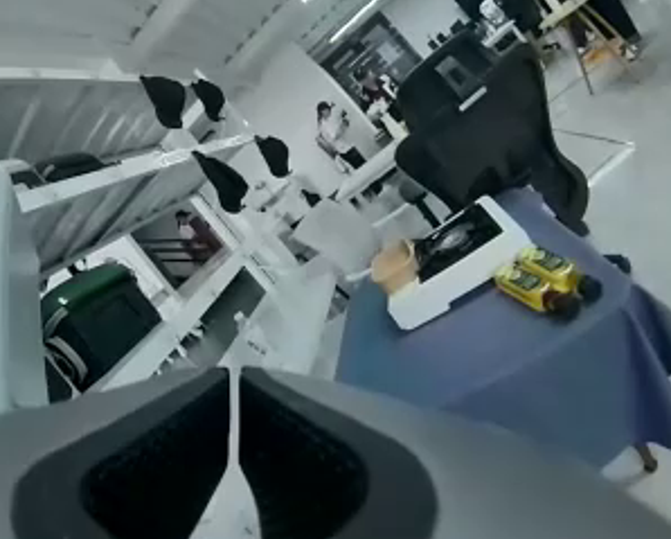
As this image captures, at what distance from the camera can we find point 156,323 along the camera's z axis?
0.84m

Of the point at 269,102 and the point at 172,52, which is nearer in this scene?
the point at 172,52

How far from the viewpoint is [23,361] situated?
0.15m

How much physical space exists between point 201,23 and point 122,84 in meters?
2.34

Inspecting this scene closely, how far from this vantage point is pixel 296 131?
4597 mm

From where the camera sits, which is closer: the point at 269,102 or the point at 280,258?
the point at 280,258

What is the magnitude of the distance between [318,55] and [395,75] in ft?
3.93

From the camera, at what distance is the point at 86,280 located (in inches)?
26.98

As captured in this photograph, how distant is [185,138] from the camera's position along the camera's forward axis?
203.3 centimetres

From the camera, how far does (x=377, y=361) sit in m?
0.83

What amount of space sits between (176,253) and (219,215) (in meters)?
2.07

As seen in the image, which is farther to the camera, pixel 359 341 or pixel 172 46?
pixel 172 46

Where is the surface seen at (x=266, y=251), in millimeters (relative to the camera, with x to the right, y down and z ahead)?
(-459, -117, 2280)

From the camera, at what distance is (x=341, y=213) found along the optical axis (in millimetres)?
1899

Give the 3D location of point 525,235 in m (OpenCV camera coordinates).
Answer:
(0.399, -0.058, 0.706)

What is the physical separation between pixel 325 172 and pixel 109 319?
14.216 feet

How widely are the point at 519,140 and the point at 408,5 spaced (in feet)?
16.25

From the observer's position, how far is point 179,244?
3.86 m

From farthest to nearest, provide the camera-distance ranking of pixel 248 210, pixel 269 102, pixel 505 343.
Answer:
pixel 269 102 > pixel 248 210 > pixel 505 343

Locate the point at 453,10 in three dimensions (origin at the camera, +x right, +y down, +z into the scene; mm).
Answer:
(2038, -3754, 4341)

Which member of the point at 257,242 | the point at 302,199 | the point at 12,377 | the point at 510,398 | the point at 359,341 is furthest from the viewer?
the point at 302,199

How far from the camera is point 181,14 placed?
2.04 m

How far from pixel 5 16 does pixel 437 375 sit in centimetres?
254.2
